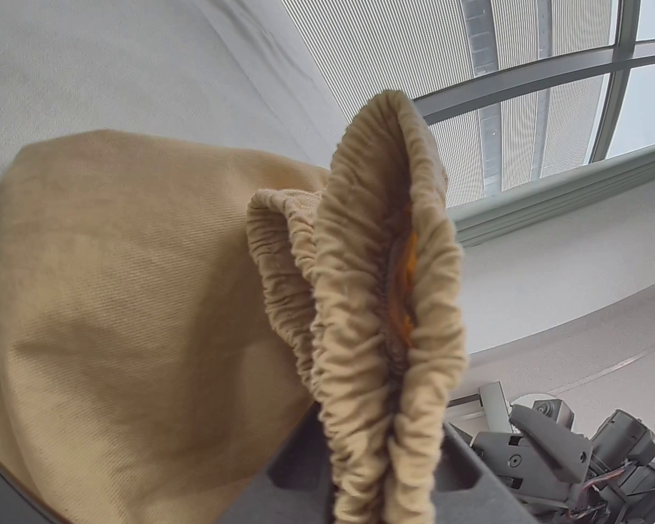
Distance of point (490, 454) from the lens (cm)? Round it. ~17 centimetres
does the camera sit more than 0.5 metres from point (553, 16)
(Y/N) Y
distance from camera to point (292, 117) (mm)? ~505 millimetres
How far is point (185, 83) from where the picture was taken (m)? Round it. ~0.24 metres
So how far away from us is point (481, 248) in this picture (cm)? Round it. ~183 centimetres
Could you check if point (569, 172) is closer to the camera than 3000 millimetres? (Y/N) Y
